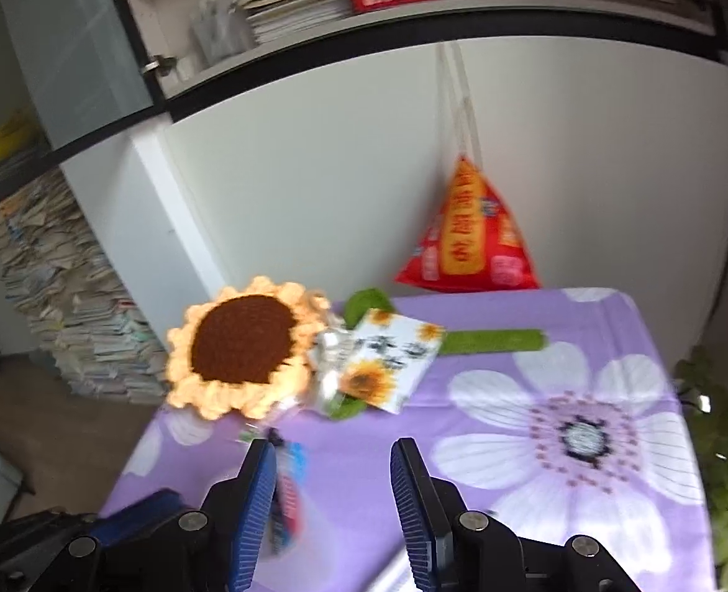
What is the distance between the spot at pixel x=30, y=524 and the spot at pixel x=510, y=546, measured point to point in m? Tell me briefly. It comes to 0.21 meters.
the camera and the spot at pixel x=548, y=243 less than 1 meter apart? Yes
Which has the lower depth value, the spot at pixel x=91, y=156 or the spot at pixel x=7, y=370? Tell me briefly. The spot at pixel x=91, y=156 is nearer.
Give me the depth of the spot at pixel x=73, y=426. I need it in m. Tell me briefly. Looks like 1.22 meters.
